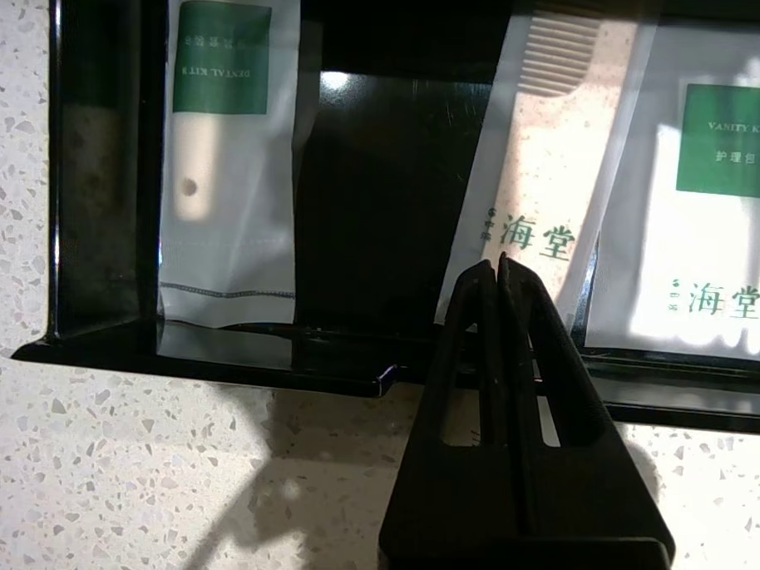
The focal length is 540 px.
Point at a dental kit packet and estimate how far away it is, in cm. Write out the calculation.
Pixel: (227, 166)
Opposite edges: (163, 161), (291, 164)
Span in pixels = √((291 − 163)² + (164 − 161)²) = 128 px
Physical span ≈ 3.7 cm
Depth = focal length × physical span ÷ span in pixels = 540 × 3.7 ÷ 128 = 15.6 cm
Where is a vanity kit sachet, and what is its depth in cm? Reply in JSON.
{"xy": [733, 208], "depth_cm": 14.7}
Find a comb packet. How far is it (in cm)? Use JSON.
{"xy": [539, 166], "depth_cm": 15.0}
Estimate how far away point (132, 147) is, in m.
0.15
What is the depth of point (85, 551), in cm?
18.6
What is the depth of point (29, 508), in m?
0.18
